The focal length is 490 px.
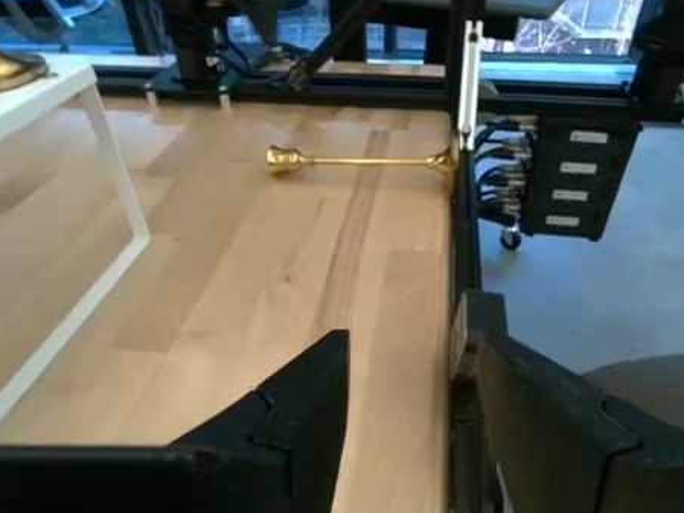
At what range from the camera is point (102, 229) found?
47.1 cm

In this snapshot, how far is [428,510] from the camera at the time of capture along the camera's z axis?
26.0cm

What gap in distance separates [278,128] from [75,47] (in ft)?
10.417

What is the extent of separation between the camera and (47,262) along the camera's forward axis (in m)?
0.435

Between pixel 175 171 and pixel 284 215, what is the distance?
15.5 cm

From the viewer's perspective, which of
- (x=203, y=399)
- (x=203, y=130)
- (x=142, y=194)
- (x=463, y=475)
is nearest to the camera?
(x=463, y=475)

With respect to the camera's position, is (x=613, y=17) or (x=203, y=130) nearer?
(x=203, y=130)

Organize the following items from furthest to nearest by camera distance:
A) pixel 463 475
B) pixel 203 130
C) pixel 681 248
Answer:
pixel 681 248, pixel 203 130, pixel 463 475

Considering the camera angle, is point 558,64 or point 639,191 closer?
point 639,191

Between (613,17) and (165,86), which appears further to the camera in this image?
(613,17)

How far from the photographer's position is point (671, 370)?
544 mm

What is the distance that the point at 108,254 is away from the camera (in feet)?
1.443

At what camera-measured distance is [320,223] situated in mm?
468

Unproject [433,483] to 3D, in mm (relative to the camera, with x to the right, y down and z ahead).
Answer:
(52, 128, 272)

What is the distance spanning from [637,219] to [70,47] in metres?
3.277

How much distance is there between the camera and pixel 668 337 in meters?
1.387

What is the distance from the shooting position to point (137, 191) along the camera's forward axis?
1.717ft

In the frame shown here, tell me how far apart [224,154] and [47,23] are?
10.093 feet

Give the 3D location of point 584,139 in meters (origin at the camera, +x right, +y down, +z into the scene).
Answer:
(0.316, -0.153, 0.626)

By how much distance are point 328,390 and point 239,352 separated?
284 millimetres

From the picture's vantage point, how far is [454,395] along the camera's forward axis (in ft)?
1.007

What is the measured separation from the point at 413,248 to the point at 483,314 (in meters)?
0.154

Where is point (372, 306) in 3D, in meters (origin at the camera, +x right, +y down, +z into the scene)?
(0.024, 0.039, 0.380)
